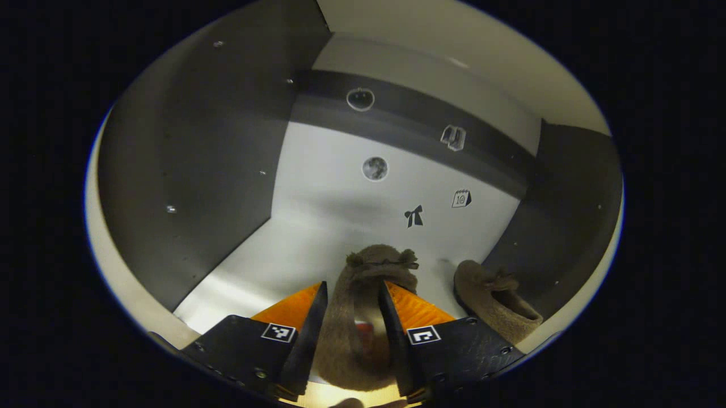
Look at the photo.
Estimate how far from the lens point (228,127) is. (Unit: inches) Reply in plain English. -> Measured from the camera, point (228,127) is 4.8 inches away.
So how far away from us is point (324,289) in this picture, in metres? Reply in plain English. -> Looking through the camera, point (324,289) is about 0.130 metres away.
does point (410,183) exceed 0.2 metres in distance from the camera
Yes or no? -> Yes
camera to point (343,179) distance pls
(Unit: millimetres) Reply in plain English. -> The distance between the lens and point (343,179) is 273 millimetres.
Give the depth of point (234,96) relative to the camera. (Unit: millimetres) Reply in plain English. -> The estimated depth of point (234,96) from the camera is 102 millimetres.
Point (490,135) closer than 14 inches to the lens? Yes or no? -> Yes
